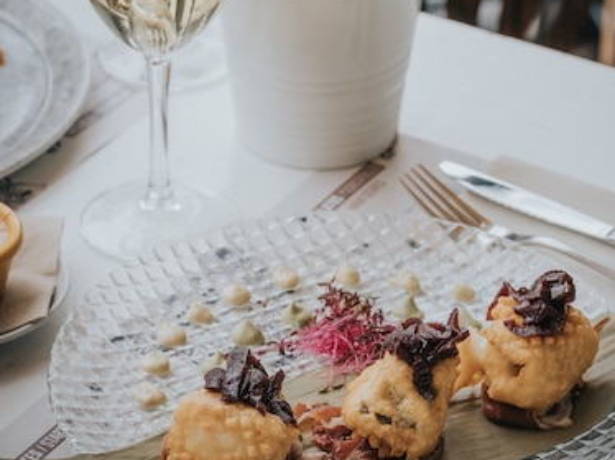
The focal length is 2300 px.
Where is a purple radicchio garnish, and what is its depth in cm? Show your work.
Position in the image: (249, 385)
Endpoints: (211, 368), (295, 421)
Size in the image = sqrt((295 - 211)^2 + (421 - 368)^2) = 99 px
Physical size: about 4.2 cm
Distance from the camera = focal length * physical size / size in the image = 2300 * 4.2 / 99 = 97.6 cm
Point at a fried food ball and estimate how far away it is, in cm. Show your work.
Position in the image: (530, 347)
Endpoints: (456, 388), (576, 308)
Size in the image = sqrt((576 - 456)^2 + (388 - 308)^2) = 144 px
Physical size: about 6.3 cm
Distance from the camera = focal length * physical size / size in the image = 2300 * 6.3 / 144 = 100.6 cm
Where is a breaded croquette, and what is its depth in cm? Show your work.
Position in the image: (406, 391)
Endpoints: (377, 452), (454, 312)
Size in the image = sqrt((454 - 377)^2 + (452 - 312)^2) = 160 px
Physical size: about 6.8 cm
Distance from the camera = focal length * physical size / size in the image = 2300 * 6.8 / 160 = 97.8 cm
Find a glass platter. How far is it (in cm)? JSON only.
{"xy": [316, 257], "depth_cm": 112.5}
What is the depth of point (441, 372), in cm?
99.1
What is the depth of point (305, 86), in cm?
119.1
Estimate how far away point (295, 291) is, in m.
1.104
